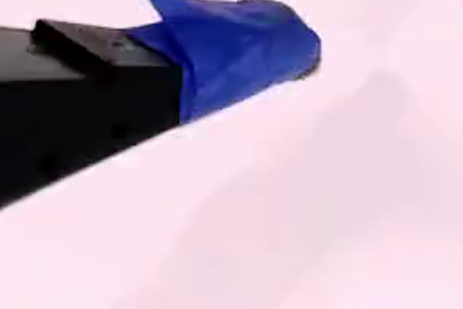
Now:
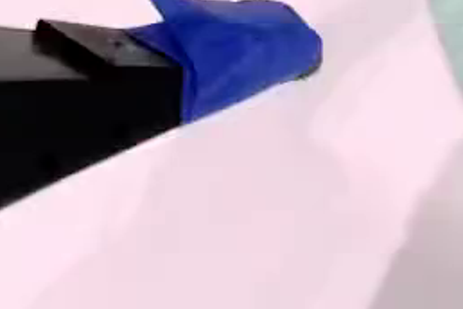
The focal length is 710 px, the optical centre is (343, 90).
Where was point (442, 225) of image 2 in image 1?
[449, 141]
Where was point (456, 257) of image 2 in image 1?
[458, 167]
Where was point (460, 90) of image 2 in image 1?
out of view
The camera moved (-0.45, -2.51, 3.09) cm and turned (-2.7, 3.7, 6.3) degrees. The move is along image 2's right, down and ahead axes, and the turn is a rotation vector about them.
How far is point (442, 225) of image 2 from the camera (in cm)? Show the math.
Match in image 1: (449, 141)
Lens distortion: small
Corrected for the turn = (449, 141) rotated by (2.7, -3.7, -6.3) degrees = (406, 98)
Shift in y = 98 - 225 = -127 px
Pixels from centre = 98 - 90 = 8 px
Depth = (focal length * move down - pixels from centre * move ahead) / shift = (710 * (-2.51) - 8 * 3.09) / (-127) = (-1782.1 - 24.72) / (-127) = -1806.82 / (-127) = 14.2 cm
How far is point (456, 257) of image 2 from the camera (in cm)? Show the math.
Match in image 1: (458, 167)
Lens distortion: small
Corrected for the turn = (458, 167) rotated by (2.7, -3.7, -6.3) degrees = (417, 122)
Shift in y = 122 - 257 = -135 px
Pixels from centre = 122 - 90 = 32 px
Depth = (focal length * move down - pixels from centre * move ahead) / shift = (710 * (-2.51) - 32 * 3.09) / (-135) = (-1782.1 - 98.88) / (-135) = -1880.98 / (-135) = 13.9 cm
